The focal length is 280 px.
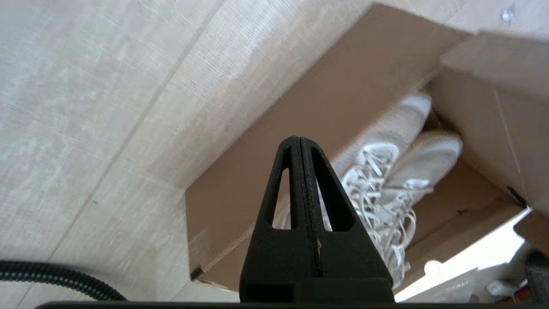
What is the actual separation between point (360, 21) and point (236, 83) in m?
0.15

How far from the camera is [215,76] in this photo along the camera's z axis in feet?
0.95

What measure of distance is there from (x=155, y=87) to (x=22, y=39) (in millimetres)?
102

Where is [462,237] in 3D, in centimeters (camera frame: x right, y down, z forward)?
(26.3, 11.2, 38.3)

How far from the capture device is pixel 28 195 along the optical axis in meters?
0.30

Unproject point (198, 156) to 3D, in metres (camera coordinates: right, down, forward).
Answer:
(-0.092, -0.001, 0.338)

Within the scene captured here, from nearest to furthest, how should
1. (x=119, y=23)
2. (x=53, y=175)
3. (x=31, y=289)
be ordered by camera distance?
(x=119, y=23), (x=53, y=175), (x=31, y=289)

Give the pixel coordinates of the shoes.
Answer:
(385, 189)

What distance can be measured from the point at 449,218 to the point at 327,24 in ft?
1.05

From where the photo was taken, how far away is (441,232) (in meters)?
0.40

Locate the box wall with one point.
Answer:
(274, 142)

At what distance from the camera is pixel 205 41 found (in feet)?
0.87

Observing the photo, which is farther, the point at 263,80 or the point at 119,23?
the point at 263,80

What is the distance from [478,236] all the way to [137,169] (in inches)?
17.72

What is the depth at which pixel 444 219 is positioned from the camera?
40.4cm

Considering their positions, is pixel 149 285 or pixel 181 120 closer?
pixel 181 120

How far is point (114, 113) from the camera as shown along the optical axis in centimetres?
27.7

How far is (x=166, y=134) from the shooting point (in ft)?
1.01

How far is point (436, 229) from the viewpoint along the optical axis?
0.41m
